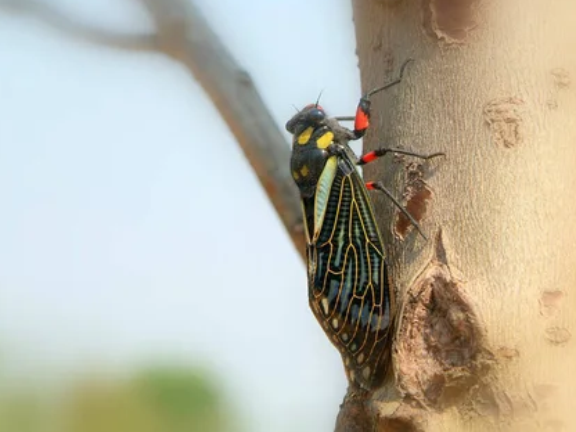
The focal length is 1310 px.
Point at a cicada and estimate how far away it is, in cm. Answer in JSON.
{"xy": [345, 237], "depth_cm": 22.1}
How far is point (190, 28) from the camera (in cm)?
25.6
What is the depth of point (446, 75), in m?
0.196
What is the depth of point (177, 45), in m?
0.256
